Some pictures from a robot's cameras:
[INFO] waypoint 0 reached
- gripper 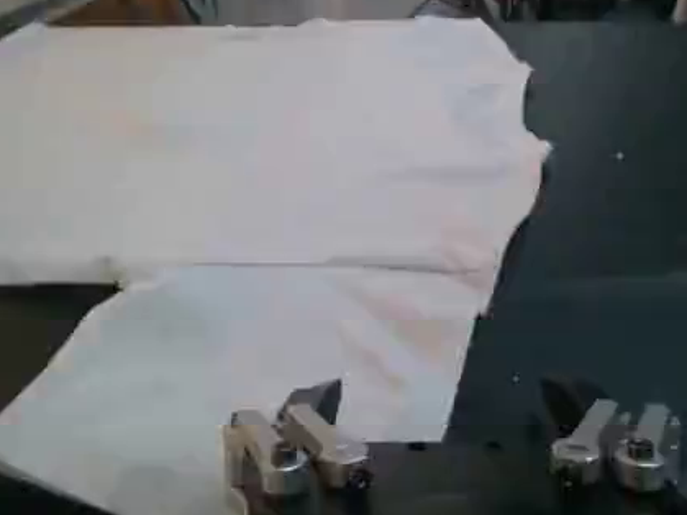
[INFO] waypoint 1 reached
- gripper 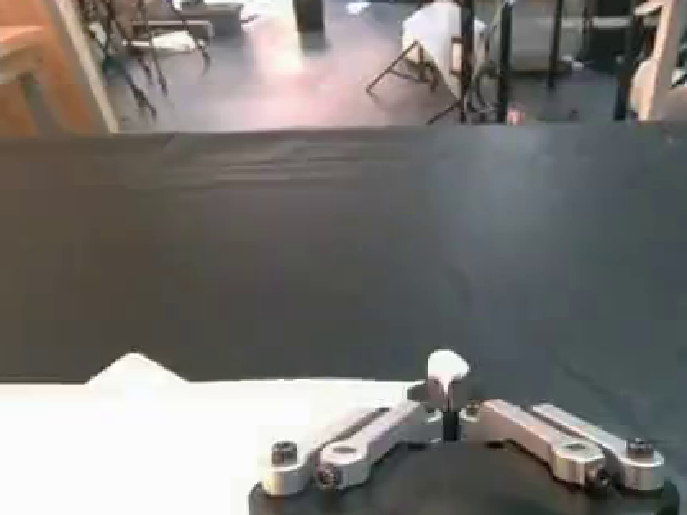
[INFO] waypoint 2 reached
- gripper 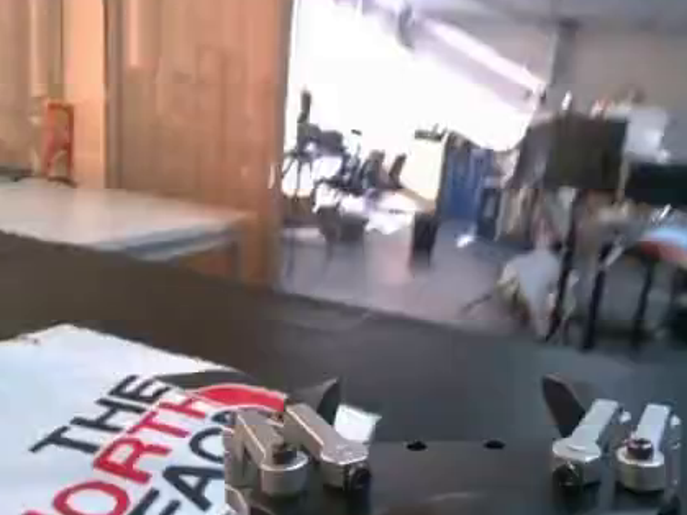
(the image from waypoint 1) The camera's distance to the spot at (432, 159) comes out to 42.0 cm.
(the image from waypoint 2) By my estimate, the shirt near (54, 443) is 36.5 cm from the camera.
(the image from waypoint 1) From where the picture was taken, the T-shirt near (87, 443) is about 22.2 cm away.
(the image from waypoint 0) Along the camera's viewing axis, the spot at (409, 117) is 46.0 cm out.
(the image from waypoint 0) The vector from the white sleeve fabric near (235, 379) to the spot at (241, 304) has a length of 4.9 cm.
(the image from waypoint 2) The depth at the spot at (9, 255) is 83.1 cm.
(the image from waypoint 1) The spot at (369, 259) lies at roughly 31.0 cm from the camera.
